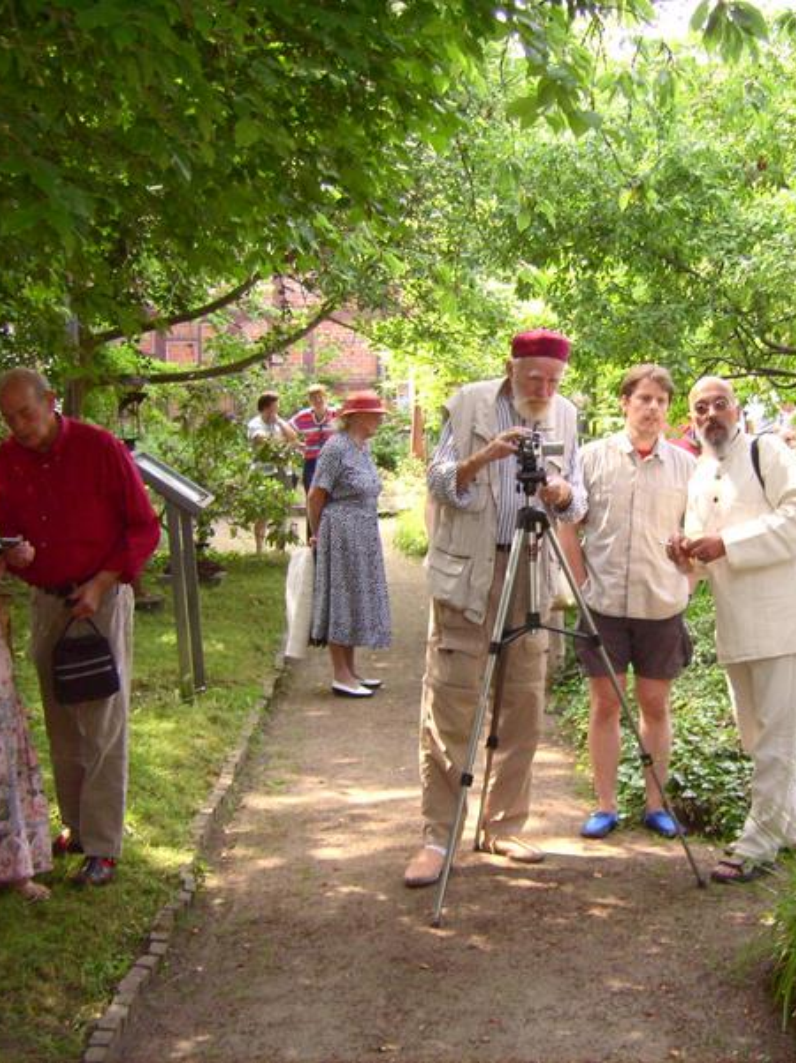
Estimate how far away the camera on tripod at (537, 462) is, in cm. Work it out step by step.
Edge pixels: (554, 443), (526, 497)
Physical size ≈ 22.5 cm
Apparent size = sqrt((554 - 526)^2 + (497 - 443)^2) = 61 px
Focal length ≈ 1480 px
Depth = focal length * physical size / apparent size = 1480 * 22.5 / 61 = 545.9 cm
